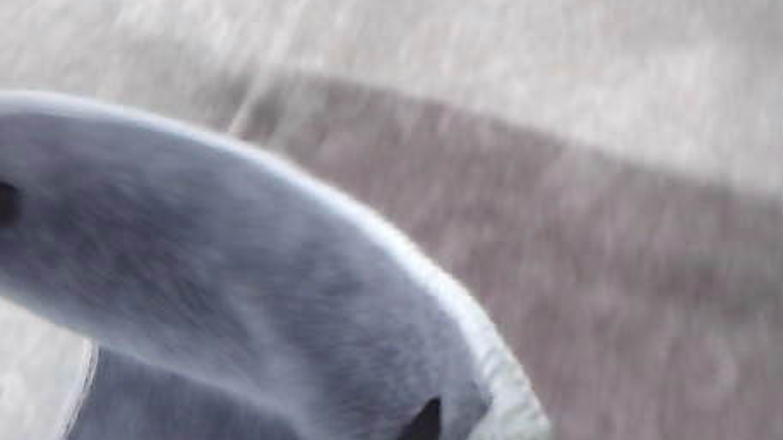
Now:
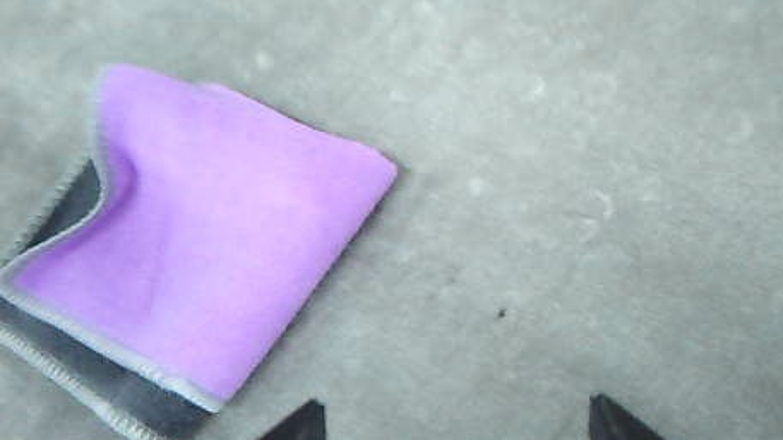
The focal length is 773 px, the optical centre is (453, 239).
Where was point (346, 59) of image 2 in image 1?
hidden
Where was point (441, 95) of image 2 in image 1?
hidden
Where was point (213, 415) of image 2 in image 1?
out of view
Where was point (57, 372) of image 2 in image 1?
out of view
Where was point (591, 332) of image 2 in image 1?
out of view
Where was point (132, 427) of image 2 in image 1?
out of view
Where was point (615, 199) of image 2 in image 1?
out of view
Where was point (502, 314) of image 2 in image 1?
out of view
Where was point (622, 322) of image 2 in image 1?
out of view
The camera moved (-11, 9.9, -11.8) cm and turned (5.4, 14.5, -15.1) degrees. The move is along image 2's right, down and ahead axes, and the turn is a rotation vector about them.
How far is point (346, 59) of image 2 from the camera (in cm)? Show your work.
Match in image 1: hidden, so can't triangulate
Depth by eye ≈ 35.5 cm
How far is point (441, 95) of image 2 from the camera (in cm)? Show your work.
Match in image 1: hidden, so can't triangulate
Depth by eye ≈ 33.6 cm
